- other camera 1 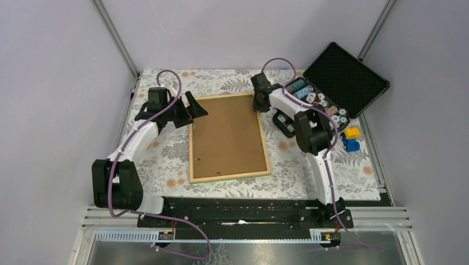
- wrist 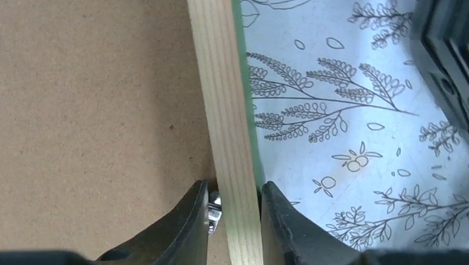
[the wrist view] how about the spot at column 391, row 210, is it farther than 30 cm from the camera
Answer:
No
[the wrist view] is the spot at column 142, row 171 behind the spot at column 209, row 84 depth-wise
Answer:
Yes
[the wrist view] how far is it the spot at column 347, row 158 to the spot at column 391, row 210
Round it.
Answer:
3 cm
